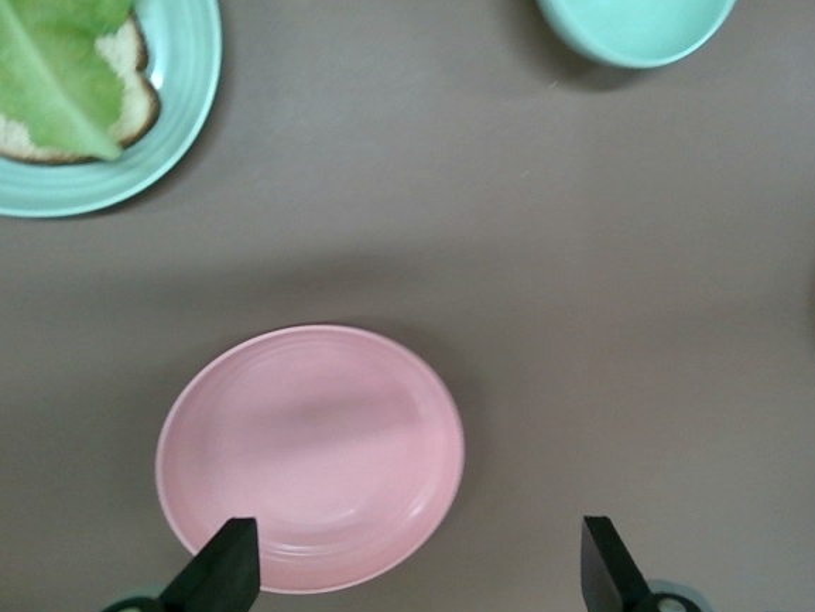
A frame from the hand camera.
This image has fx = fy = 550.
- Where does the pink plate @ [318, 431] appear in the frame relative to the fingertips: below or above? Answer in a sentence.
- In the frame, the pink plate @ [318, 431] is above the fingertips.
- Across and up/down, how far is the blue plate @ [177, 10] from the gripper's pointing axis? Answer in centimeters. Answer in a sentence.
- It's 14.3 cm left and 22.0 cm up in the gripper's frame.
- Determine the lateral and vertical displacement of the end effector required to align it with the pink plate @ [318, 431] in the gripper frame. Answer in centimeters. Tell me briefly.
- It's 8.7 cm left and 3.5 cm down.
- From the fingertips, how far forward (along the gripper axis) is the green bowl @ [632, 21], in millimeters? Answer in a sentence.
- The remaining forward travel before the fingers are even with the green bowl @ [632, 21] is 207 mm.
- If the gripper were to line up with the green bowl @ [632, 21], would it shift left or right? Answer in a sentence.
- Relative to my fingers, the green bowl @ [632, 21] is on my right.
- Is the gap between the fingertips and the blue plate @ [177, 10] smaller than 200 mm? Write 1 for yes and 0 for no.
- 0
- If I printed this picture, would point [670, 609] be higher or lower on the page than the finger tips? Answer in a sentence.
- In the picture, point [670, 609] appears lower than the finger tips.
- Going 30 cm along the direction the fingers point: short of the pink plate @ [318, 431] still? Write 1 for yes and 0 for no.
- 0
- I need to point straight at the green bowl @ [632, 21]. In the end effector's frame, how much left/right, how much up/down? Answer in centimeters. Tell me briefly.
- The gripper should go 12.3 cm right and 23.8 cm up.
